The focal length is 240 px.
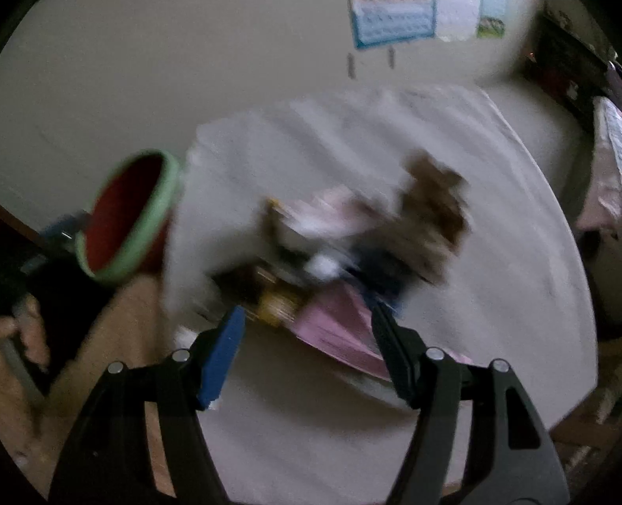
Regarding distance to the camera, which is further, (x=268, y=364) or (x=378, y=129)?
(x=378, y=129)

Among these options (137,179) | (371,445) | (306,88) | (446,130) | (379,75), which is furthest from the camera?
(379,75)

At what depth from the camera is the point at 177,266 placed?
24.9cm

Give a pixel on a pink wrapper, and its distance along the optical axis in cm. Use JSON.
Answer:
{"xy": [333, 324], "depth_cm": 16.9}

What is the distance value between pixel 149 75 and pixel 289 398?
1.870 feet

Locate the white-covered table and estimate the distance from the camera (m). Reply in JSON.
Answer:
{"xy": [486, 293], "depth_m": 0.187}

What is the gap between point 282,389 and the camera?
0.188m

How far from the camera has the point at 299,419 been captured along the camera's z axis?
176 millimetres

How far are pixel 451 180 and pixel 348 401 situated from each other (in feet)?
0.640

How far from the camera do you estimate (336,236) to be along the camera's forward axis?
184mm

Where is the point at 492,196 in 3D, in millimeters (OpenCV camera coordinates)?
(213, -64, 221)

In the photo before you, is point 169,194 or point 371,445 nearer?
point 371,445

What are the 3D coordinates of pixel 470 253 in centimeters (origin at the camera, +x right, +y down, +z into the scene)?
(15.9, 0.2, 20.4)

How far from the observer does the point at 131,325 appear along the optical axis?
0.699 feet

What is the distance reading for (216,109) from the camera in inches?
17.94

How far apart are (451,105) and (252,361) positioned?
1.429ft

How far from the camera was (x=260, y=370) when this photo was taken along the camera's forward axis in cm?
19.7

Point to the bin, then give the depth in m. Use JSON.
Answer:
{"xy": [151, 218], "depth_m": 0.245}

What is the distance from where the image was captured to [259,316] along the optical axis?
178 mm

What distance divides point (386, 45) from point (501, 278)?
71.8cm

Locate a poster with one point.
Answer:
[393,17]
